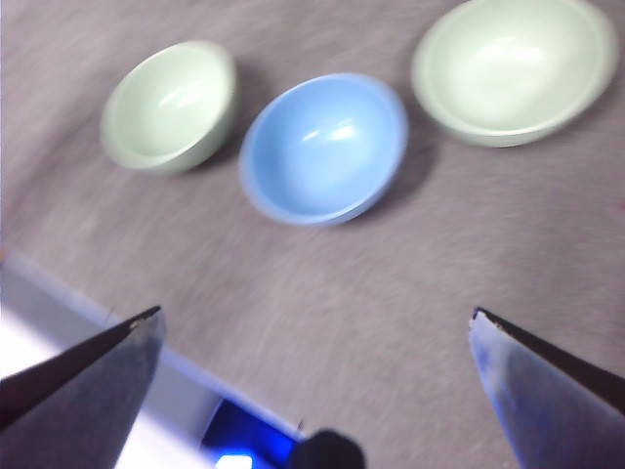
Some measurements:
Quick one: lateral offset from the jaws to the blue bowl @ <322, 153>? Answer in a sentence.
The lateral offset of the blue bowl @ <322, 153> from the gripper fingertips is 0.003 meters right.

What distance along the pointing axis separates the jaws from the top bowl @ <168, 117>? Answer in a sentence.
The axial distance from the jaws to the top bowl @ <168, 117> is 0.378 meters.

The top bowl @ <168, 117> - up or down from the gripper axis in the wrist image? Answer in a sentence.
Seen from the hand camera, aiming at the top bowl @ <168, 117> calls for a shift up.

Must the end effector translate rightward to align with the top bowl @ <168, 117>? (yes/no)
no

With 0.5 meters more along my pointing direction, would I still be short of the blue bowl @ <322, 153>? (yes/no)
no

